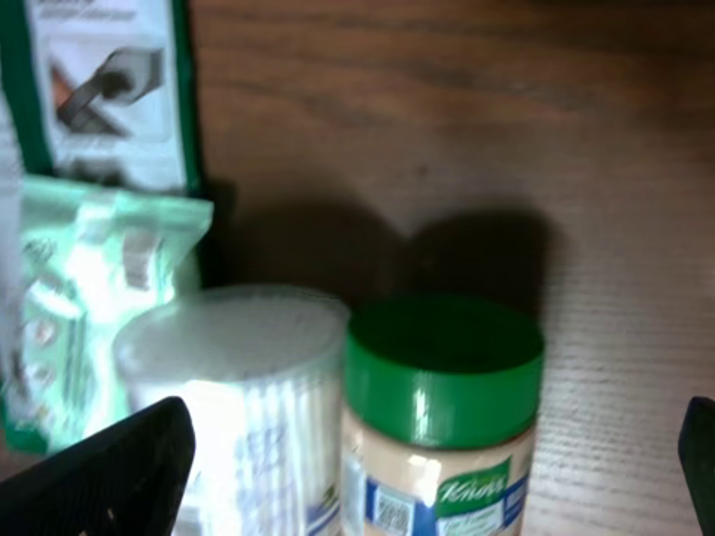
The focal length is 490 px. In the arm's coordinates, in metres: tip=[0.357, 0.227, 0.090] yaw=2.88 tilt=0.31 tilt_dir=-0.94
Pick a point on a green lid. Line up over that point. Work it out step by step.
Green lid: pixel (446, 350)
Going straight down, the gripper lands at: (472, 346)
Offset right in the picture: about -0.008 m
Offset up in the picture: about -0.002 m
Picture right, in the arm's axes = (cos(yaw), sin(yaw)) = (cos(2.88), sin(2.88)) = (-0.966, 0.259)
Picture up, in the arm's axes = (-sin(yaw), cos(yaw)) = (-0.259, -0.966)
Move = offset right * picture right + offset up * picture up = -0.008 * (-0.966, 0.259) + (-0.002) * (-0.259, -0.966) = (0.008, 0.000) m
Goal = tip + move = (0.357, 0.227) + (0.008, 0.000) = (0.365, 0.227) m
Distance to move = sqrt(0.008^2 + 0.000^2) = 0.008 m
Lined up before the move (within 0.02 m)? 0.008 < 0.02, so yes
